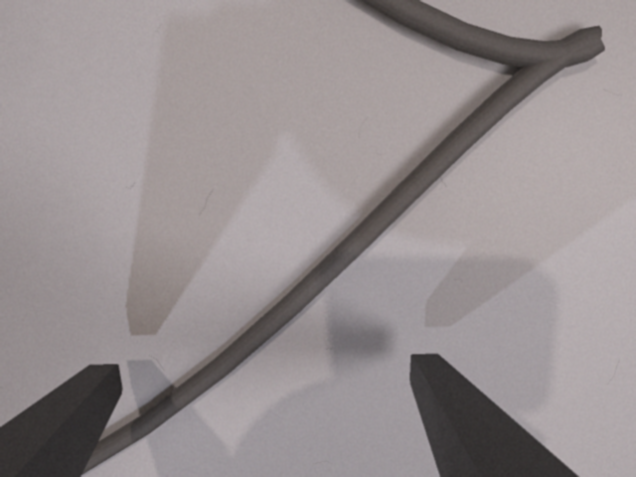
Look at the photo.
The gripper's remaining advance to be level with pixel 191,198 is 0.4 inches.
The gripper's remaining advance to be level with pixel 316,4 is 0.4 inches.
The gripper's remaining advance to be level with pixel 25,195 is 0.4 inches.
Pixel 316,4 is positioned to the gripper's right.
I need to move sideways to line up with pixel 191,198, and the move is 0.7 inches left.
